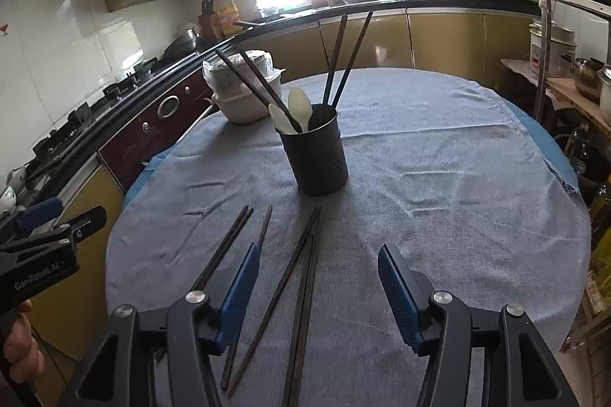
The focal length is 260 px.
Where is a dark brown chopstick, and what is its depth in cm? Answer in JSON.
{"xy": [315, 213], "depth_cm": 33.1}
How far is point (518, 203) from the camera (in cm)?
25.6
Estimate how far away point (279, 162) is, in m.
0.44
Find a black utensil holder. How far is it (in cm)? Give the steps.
Location: (315, 154)
Opposite edges: (288, 160), (341, 142)
Span in pixels = √((341 - 288)² + (160 - 142)²) = 56 px
Real span ≈ 7.0 cm
Distance from the camera = focal length · real span / span in pixels = 260 · 7.0 / 56 = 32.5 cm
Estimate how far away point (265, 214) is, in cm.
35.2
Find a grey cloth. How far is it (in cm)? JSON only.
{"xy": [450, 180], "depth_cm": 31.6}
